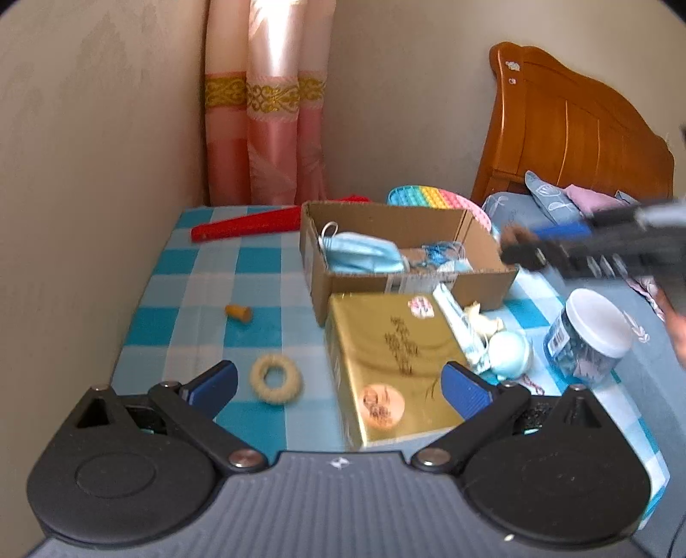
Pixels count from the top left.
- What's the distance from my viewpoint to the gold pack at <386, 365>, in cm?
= 20.4
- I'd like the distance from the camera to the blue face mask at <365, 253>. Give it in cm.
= 29.4
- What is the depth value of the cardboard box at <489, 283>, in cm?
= 31.4
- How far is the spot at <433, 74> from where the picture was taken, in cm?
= 92.7
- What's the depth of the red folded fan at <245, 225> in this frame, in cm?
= 41.8
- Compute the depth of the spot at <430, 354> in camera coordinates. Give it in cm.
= 21.4
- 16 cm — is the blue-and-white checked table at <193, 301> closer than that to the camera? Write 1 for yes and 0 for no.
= 0
